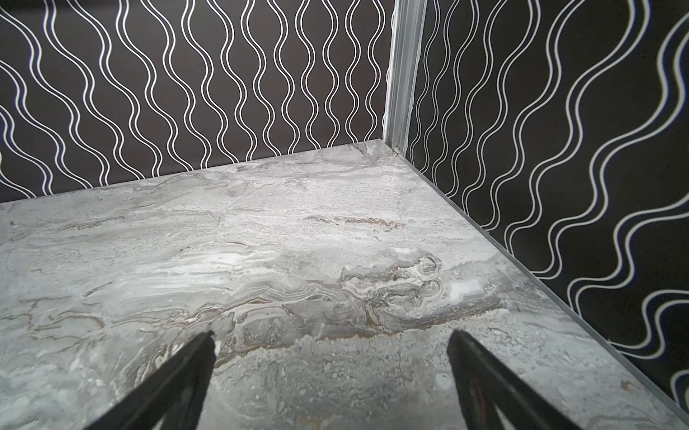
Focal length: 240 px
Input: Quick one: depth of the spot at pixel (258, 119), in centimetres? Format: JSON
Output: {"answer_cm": 44.0}
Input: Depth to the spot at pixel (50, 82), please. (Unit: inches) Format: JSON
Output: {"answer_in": 13.4}
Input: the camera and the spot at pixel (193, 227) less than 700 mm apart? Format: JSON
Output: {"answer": true}
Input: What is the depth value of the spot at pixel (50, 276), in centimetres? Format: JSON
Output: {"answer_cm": 25.2}
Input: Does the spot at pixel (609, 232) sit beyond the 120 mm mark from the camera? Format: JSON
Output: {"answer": true}
